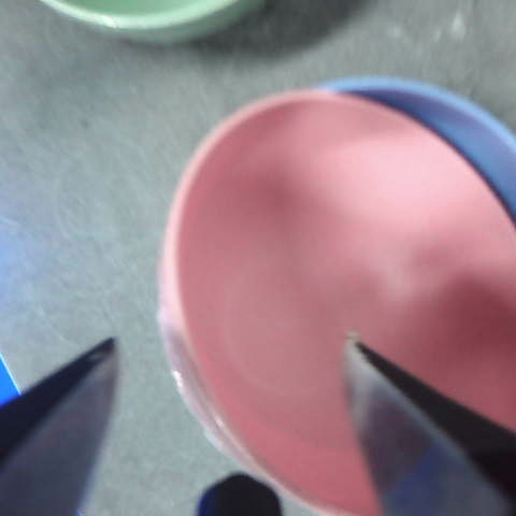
the green bowl at x=148, y=20 side-to-side offset from the fingertips (centimeters): 3.2 left
the blue bowl at x=497, y=153 lateral offset from the fingertips (centimeters): 11.1 right
the blue bowl at x=497, y=153 distance along gripper axis (centimeters): 9.1
the green bowl at x=148, y=20 forward distance from tips along the gripper's pointing direction (centimeters): 9.4
